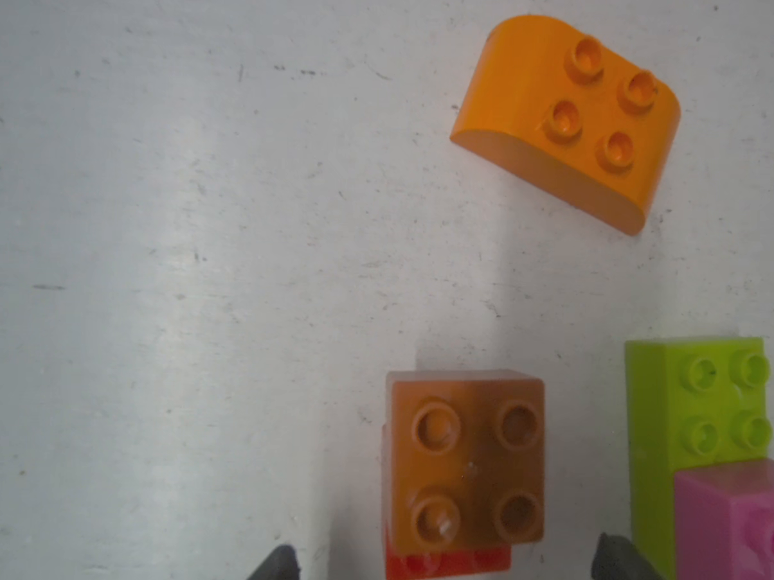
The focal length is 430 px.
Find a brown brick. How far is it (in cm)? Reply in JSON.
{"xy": [466, 455], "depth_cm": 9.2}
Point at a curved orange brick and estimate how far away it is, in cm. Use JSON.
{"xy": [567, 119], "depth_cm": 11.4}
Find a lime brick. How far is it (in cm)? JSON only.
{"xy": [694, 399], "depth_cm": 12.0}
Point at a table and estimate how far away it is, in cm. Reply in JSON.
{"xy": [72, 313], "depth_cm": 10.6}
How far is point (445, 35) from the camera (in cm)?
12.5
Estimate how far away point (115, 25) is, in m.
0.109
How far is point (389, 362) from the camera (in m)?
0.121
